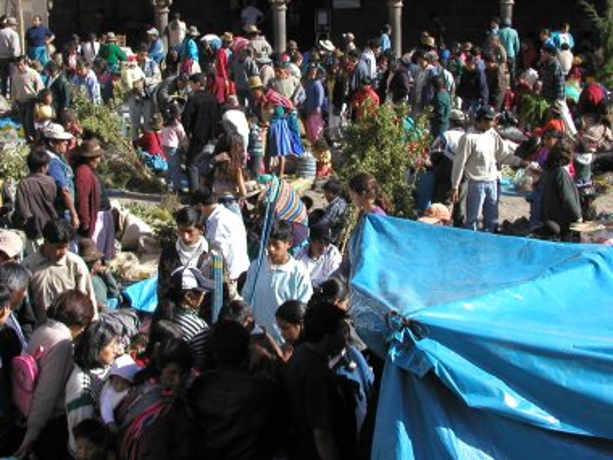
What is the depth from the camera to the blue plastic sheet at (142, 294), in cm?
1037.5
